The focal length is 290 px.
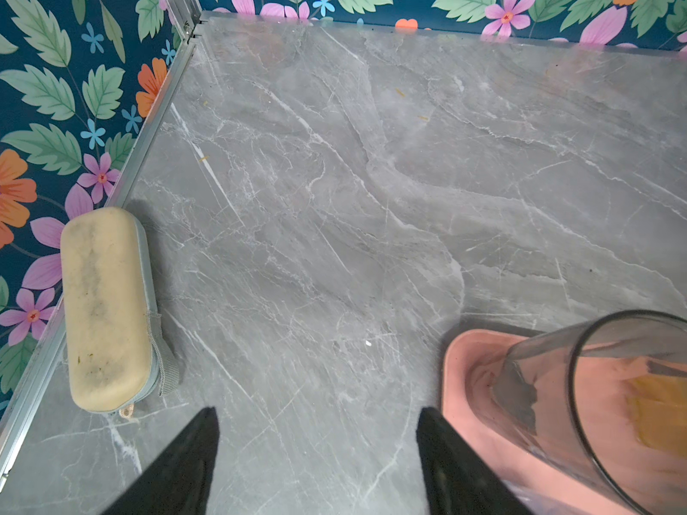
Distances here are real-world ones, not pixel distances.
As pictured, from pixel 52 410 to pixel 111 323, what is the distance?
4.46 inches

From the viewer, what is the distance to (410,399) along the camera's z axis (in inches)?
10.34

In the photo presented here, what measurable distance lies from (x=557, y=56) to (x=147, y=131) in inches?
22.34

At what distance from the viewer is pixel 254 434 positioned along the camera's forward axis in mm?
249

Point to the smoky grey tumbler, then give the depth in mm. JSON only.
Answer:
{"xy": [638, 401], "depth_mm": 190}

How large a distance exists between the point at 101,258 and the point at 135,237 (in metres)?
0.03

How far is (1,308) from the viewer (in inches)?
10.71

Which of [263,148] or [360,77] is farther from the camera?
[360,77]

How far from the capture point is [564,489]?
0.799ft

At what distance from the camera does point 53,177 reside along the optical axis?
0.31m

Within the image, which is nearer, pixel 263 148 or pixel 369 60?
pixel 263 148

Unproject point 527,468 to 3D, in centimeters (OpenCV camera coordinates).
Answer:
(14.8, 16.1, 24.7)

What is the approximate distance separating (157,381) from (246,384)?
0.08 m

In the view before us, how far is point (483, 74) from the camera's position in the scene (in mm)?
391

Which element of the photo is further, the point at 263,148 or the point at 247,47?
the point at 247,47

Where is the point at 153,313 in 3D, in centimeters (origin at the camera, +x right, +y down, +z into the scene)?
(-17.6, 4.8, 25.1)

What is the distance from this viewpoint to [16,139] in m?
0.27

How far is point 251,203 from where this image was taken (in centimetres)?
32.4
